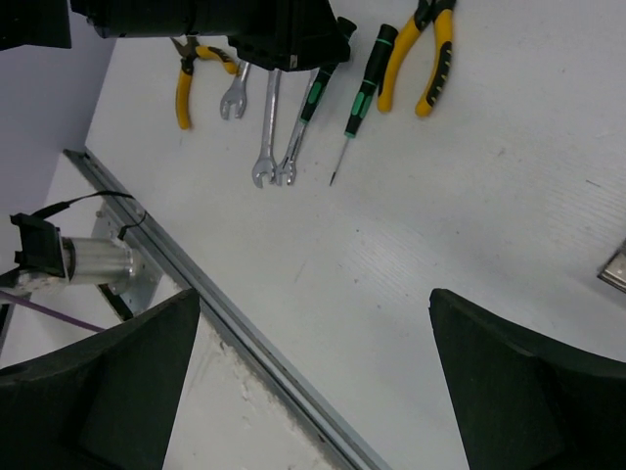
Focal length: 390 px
Compared to the green screwdriver at (383,46), is the silver wrench at (266,164) more to the left or to the right in this photo?
Answer:
left
Down or up: in the picture, where is the silver wrench at (266,164) compared with the green screwdriver at (383,46)?
Answer:
down
In the direction the gripper is pointing, would moving 0.5 m take the fingertips beyond the green screwdriver at (383,46)? Answer yes or no.
Answer:
Yes
